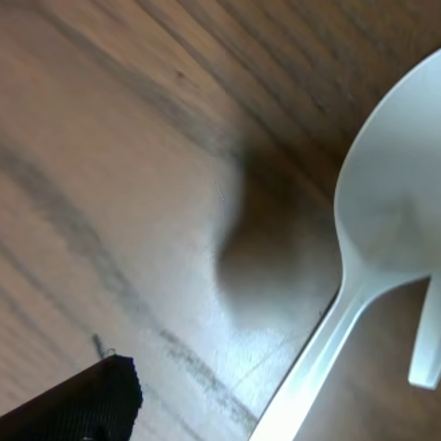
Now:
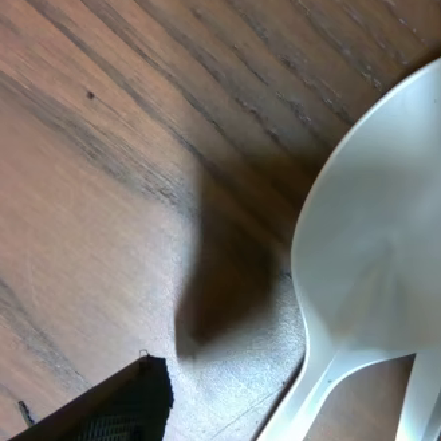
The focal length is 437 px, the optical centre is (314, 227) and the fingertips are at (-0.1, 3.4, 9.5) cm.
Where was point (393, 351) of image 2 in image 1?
[413, 273]
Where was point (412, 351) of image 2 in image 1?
[427, 273]
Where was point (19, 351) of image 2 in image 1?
[98, 290]
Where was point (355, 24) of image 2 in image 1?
[387, 25]
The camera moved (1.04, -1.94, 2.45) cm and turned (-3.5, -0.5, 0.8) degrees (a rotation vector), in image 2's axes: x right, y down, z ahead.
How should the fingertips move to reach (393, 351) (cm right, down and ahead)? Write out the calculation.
In image 1: (413, 273)
Lens distortion: small
With the camera's turn undone = (413, 273) rotated by (3.5, 0.5, -0.8) degrees = (417, 245)
Shift in y = 245 - 351 = -106 px
Pixels from centre = 245 - 227 = 18 px
Depth = (focal length × move down - pixels from centre × move ahead) / shift = (437 × (-1.94) - 18 × 2.45) / (-106) = (-847.78 - 44.1) / (-106) = -891.88 / (-106) = 8.4 cm
Right of the camera = (x - centre x) × depth / focal length = (393 - 314) × 8.4 / 437 = 1.5 cm
Down from the camera = (y - centre y) × depth / focal length = (351 - 227) × 8.4 / 437 = 2.4 cm
Offset = (right, down, depth) - fingertips = (1.5, 2.4, 8.4) - (-0.1, 3.4, 9.5) = (1.6, -1.0, -1.1) cm
If I closed now, would that point be between the fingertips? maybe
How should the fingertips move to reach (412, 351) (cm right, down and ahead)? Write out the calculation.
In image 1: (427, 273)
Lens distortion: small
With the camera's turn undone = (427, 273) rotated by (3.5, 0.5, -0.8) degrees = (431, 245)
Shift in y = 245 - 351 = -106 px
Pixels from centre = 245 - 227 = 18 px
Depth = (focal length × move down - pixels from centre × move ahead) / shift = (437 × (-1.94) - 18 × 2.45) / (-106) = (-847.78 - 44.1) / (-106) = -891.88 / (-106) = 8.4 cm
Right of the camera = (x - centre x) × depth / focal length = (412 - 314) × 8.4 / 437 = 1.9 cm
Down from the camera = (y - centre y) × depth / focal length = (351 - 227) × 8.4 / 437 = 2.4 cm
Offset = (right, down, depth) - fingertips = (1.9, 2.4, 8.4) - (-0.1, 3.4, 9.5) = (2.0, -1.0, -1.1) cm
If I closed now, would that point be between the fingertips? maybe
